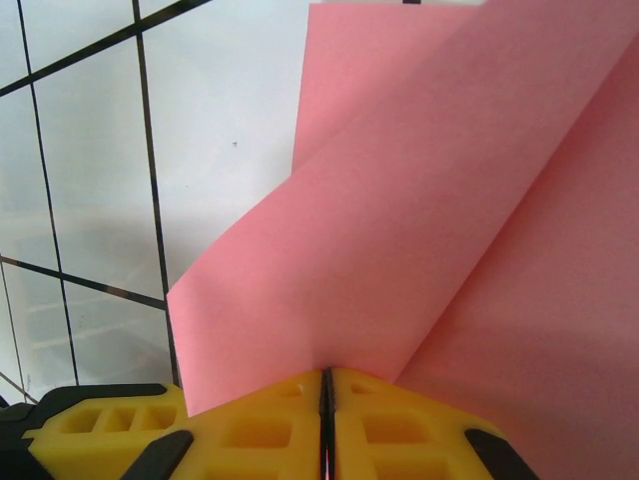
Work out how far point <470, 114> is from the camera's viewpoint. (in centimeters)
7 centimetres
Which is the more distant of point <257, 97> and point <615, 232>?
Point <257, 97>
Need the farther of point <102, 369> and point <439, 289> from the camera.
Point <102, 369>
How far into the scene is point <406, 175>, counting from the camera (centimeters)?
8 centimetres
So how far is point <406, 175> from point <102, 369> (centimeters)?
19 centimetres
